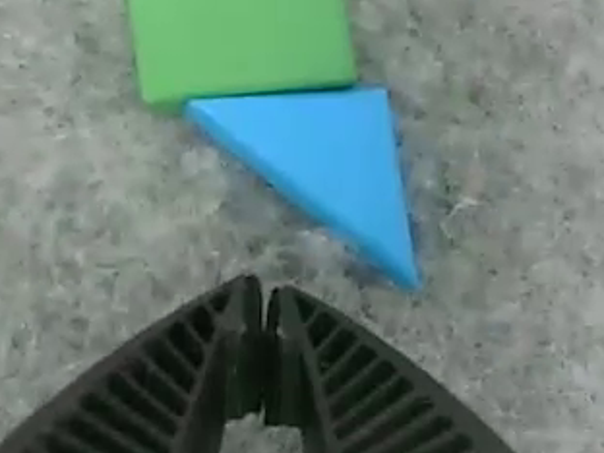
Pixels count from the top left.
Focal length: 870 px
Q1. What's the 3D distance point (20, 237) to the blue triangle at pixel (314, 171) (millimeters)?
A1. 48 mm

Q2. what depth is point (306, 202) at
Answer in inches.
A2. 5.7 in

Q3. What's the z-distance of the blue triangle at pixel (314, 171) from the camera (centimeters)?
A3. 14.4 cm

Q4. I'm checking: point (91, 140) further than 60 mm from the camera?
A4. yes

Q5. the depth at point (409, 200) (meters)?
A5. 0.158 m

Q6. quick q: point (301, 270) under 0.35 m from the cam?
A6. yes

